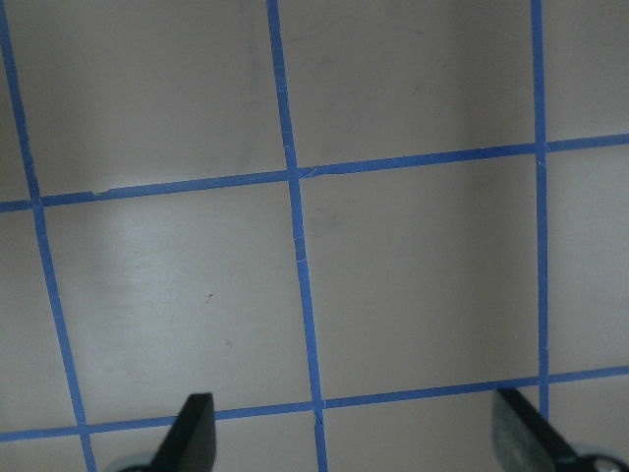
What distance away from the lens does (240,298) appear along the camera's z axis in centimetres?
46.0

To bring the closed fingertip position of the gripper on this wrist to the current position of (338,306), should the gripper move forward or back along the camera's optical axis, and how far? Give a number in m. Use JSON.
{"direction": "forward", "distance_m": 0.304}

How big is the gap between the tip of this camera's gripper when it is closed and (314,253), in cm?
29.7

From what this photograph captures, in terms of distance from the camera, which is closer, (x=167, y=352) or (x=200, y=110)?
(x=200, y=110)

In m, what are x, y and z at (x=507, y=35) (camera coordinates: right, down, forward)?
(0.178, -0.186, 0.424)

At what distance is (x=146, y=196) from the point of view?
44.1 cm

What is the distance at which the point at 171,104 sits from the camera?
427mm

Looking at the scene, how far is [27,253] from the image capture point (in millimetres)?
447

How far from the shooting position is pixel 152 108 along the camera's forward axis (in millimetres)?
427

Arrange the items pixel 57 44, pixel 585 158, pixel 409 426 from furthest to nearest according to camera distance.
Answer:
pixel 409 426
pixel 585 158
pixel 57 44

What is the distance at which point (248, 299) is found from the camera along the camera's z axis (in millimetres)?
461

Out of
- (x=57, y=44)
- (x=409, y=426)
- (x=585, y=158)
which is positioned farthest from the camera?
(x=409, y=426)

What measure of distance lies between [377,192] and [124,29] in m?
0.278

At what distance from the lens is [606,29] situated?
424 millimetres

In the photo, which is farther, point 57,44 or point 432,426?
point 432,426

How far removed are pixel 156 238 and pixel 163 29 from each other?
19.4cm

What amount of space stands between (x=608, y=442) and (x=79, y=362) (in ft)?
1.878

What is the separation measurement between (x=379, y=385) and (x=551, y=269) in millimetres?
212

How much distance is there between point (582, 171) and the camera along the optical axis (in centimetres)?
44.7

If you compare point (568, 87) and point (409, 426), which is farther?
point (409, 426)

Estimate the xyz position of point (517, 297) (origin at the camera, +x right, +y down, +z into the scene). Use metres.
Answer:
(0.205, 0.063, 0.467)

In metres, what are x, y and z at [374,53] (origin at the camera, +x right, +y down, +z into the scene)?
(0.054, -0.169, 0.424)

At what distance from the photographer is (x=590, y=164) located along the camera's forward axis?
17.54 inches

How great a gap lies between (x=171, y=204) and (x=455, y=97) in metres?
0.290

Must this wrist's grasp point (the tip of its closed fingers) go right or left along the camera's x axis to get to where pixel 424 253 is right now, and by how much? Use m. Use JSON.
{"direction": "right", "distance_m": 0.096}

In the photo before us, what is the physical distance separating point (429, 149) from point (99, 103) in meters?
0.314

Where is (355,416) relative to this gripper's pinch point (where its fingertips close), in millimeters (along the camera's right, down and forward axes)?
(29, 134, 325)
